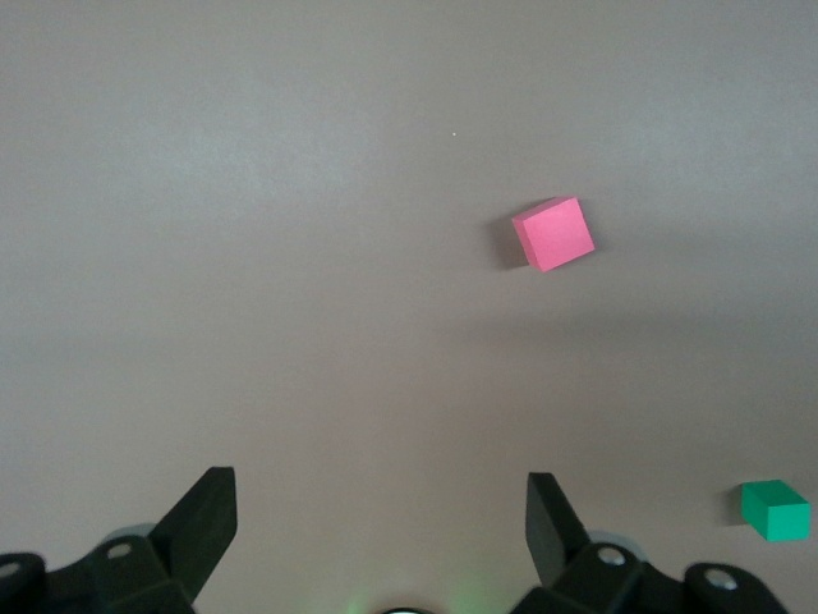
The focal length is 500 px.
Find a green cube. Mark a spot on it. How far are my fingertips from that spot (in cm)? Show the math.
Where the fingertips would meet: pixel (381, 500), depth ≈ 16.4 cm
Green cube: pixel (773, 508), depth ≈ 58.7 cm
Forward = object depth - fingertip depth = 58.7 - 16.4 = 42.3 cm
Right of the fingertips ≈ 44.2 cm
Down from the fingertips ≈ 17.2 cm
Total distance = √(forward² + right² + down²) = √(42.3² + 44.2² + 17.2²) = 63.6 cm
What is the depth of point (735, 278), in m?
0.577
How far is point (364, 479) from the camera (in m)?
0.644
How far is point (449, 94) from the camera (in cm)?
53.6
